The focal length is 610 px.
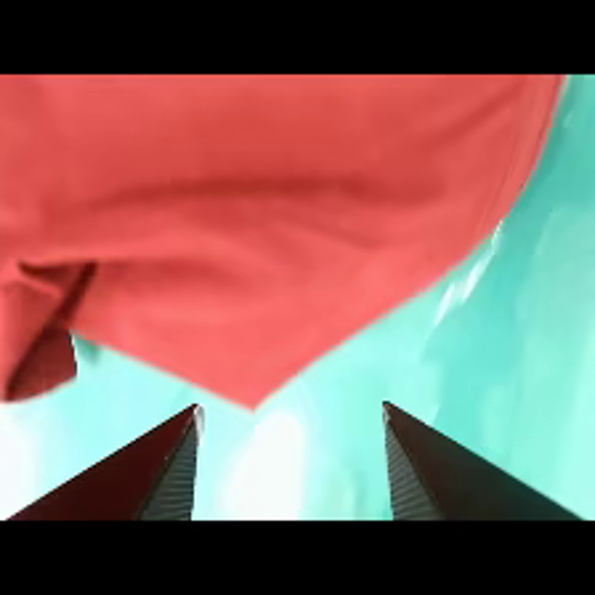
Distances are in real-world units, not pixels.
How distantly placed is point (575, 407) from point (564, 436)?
0.055 ft

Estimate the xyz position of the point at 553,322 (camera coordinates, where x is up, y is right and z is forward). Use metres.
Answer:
(0.003, 0.121, 0.250)

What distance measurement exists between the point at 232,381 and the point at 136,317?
5.8cm

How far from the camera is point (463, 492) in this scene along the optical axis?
0.121m

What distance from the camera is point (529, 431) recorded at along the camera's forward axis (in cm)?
28.0

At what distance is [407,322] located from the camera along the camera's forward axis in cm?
26.9

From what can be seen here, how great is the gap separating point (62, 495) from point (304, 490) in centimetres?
24.6

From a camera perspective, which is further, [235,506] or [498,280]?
[235,506]

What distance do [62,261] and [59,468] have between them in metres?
0.164

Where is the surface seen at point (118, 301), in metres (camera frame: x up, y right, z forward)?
(0.015, -0.070, 0.306)

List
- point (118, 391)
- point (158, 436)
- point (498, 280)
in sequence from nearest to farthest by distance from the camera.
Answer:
point (158, 436) < point (498, 280) < point (118, 391)

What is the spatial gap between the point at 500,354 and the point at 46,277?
0.216 meters

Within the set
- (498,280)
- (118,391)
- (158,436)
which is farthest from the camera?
(118,391)

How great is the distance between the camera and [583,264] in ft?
0.768

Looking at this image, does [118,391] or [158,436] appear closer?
[158,436]

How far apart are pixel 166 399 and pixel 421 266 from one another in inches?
6.31

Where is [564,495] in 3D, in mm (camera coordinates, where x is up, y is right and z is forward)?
(-78, 146, 292)

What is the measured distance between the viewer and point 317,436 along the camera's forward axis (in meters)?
0.320

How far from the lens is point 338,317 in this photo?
277mm

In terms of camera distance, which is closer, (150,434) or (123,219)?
(150,434)

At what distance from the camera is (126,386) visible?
0.342m

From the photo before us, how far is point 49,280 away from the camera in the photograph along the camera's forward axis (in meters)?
0.302

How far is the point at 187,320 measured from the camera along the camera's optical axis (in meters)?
0.298
